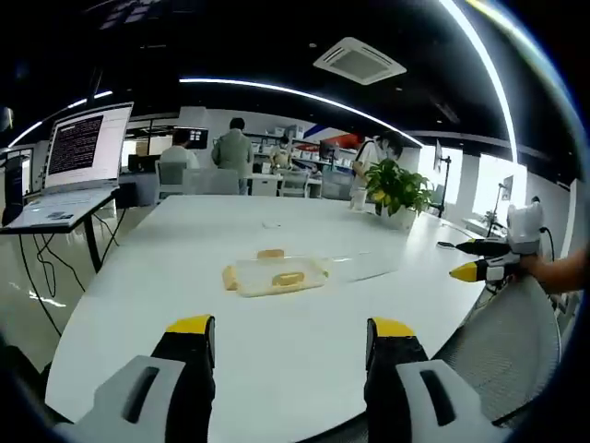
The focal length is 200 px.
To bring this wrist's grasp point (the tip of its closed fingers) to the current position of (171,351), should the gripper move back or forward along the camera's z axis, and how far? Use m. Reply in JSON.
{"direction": "back", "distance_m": 0.064}

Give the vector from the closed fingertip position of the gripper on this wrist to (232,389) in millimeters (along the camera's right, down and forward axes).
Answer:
(-59, 118, 20)

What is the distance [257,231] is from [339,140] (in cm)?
648.9

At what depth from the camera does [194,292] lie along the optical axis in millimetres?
289

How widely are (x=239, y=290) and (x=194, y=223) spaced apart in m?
0.400

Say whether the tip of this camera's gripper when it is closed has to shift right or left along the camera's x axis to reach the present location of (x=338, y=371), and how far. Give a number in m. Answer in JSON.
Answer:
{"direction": "right", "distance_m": 0.059}

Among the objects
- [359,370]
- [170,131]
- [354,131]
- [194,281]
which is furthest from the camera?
[354,131]

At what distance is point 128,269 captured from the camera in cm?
29.3

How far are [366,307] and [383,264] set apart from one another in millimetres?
212

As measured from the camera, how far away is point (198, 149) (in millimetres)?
3035

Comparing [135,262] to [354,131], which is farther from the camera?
[354,131]

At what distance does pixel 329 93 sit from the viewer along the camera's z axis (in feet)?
12.618

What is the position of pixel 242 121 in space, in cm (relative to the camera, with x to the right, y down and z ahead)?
(-72.8, -159.8, 253.3)

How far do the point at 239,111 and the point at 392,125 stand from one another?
4.717 metres

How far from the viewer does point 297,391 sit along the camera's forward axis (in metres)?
0.154

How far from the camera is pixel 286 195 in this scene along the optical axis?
344.5 cm

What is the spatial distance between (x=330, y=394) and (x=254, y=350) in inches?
4.20

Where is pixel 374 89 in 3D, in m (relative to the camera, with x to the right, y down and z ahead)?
(1.782, -2.974, 3.121)

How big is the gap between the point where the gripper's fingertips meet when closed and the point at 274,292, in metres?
0.210

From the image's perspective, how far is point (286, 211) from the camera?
920 mm

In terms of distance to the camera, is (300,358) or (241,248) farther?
(241,248)

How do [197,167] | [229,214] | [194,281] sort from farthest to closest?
[197,167] > [229,214] > [194,281]

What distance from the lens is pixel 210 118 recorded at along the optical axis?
15.469ft

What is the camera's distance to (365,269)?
0.442 metres

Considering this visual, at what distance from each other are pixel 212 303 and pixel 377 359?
273 millimetres

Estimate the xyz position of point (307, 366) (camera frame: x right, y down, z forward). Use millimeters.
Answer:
(19, 163, 189)

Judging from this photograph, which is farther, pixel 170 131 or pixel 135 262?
pixel 170 131
